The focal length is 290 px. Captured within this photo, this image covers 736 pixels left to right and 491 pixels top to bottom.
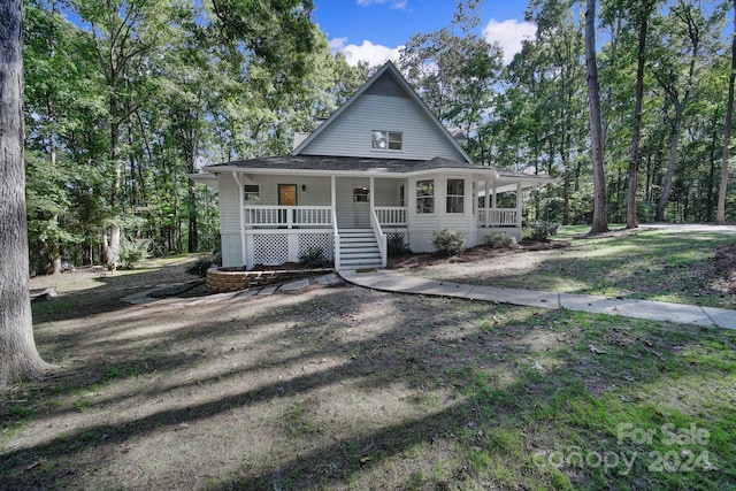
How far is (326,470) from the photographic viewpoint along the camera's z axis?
7.14ft

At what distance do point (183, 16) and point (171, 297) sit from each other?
10.5 m

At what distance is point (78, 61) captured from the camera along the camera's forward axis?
519 inches

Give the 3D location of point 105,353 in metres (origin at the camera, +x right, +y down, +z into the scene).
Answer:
(-4.16, 1.71, 4.62)

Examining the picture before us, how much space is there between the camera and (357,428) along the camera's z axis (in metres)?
2.60

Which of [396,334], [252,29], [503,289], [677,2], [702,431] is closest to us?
[702,431]

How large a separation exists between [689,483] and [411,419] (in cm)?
191

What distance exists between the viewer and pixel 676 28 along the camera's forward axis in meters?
18.0

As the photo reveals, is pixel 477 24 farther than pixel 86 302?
Yes

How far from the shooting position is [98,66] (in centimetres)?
1536

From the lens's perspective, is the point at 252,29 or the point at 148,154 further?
the point at 148,154

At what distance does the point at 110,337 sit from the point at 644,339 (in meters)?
8.57

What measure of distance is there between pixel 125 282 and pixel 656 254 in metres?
18.8

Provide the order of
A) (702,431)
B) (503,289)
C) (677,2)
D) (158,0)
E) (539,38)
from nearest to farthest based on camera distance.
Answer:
(702,431), (503,289), (158,0), (677,2), (539,38)

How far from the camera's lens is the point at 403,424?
2.61 meters

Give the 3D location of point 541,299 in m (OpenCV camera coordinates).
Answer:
(3.42, 1.07, 5.77)

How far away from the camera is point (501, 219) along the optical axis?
13906 mm

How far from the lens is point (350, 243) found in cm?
1112

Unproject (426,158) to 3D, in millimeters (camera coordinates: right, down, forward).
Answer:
(2916, -4389, 14672)

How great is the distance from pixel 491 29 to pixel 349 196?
21.1 m

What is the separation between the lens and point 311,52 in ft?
29.3

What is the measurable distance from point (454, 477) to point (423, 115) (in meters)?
15.1

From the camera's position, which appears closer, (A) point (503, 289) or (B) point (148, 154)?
(A) point (503, 289)
